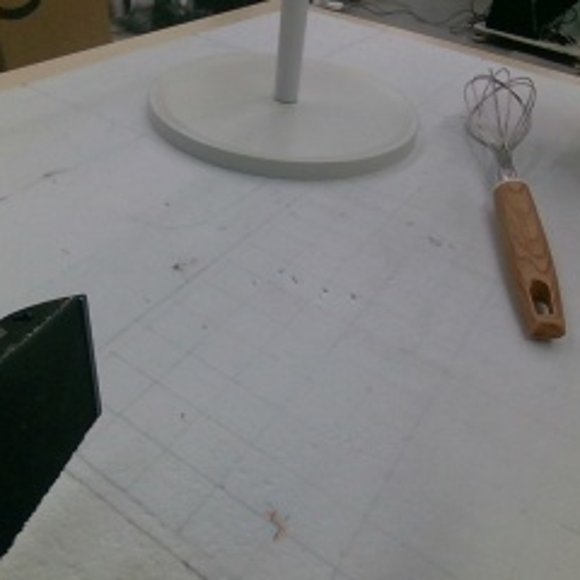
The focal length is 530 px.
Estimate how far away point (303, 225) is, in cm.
30.9
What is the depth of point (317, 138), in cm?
36.9
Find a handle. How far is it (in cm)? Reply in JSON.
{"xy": [530, 262], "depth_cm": 27.6}
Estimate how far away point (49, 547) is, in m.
0.156
